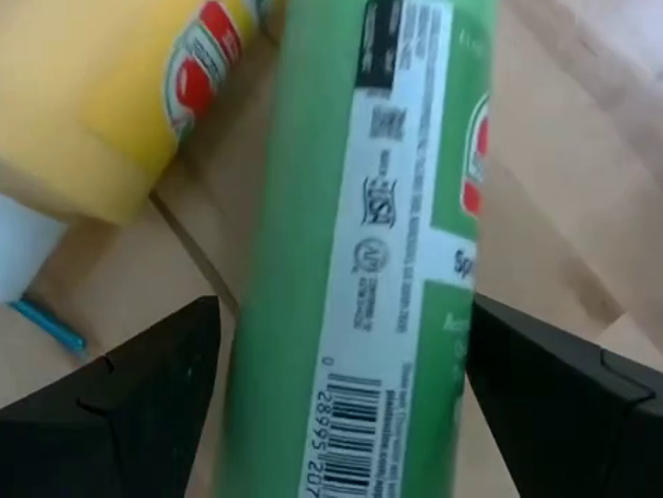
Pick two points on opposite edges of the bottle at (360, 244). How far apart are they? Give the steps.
Real size ≈ 4.2 cm
Endpoints: (260, 233), (475, 258)
Size in pixels = sqrt((475 - 260)^2 + (258 - 233)^2) = 216 px
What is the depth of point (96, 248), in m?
0.130
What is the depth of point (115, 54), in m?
0.091
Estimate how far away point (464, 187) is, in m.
0.087
